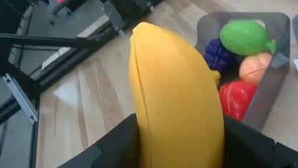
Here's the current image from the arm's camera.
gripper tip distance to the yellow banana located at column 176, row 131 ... 2.8 cm
